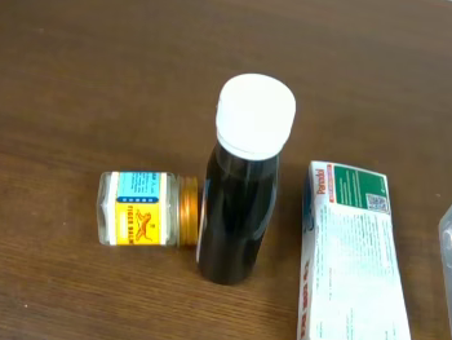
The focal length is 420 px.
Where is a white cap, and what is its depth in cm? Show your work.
Position in the image: (256, 107)
Edge pixels: (243, 158), (264, 76)
Size in pixels = √((264 − 243)² + (158 − 76)²) = 85 px
Physical size ≈ 3.5 cm
Distance from the camera = focal length × physical size / size in pixels = 420 × 3.5 / 85 = 17.3 cm
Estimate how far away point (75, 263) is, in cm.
22.7
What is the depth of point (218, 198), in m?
0.188
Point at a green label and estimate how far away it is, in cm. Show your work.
Position in the image: (362, 193)
Edge pixels: (335, 184), (387, 194)
Size in pixels = √((387 − 335)² + (194 − 184)²) = 53 px
Physical size ≈ 3.4 cm
Distance from the camera = focal length × physical size / size in pixels = 420 × 3.4 / 53 = 26.9 cm
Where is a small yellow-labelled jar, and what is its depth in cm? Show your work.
Position in the image: (146, 199)
Edge pixels: (147, 244), (148, 172)
Size in pixels = √((148 − 147)² + (244 − 172)²) = 72 px
Physical size ≈ 3.8 cm
Distance from the camera = focal length × physical size / size in pixels = 420 × 3.8 / 72 = 22.2 cm
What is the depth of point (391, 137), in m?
0.343
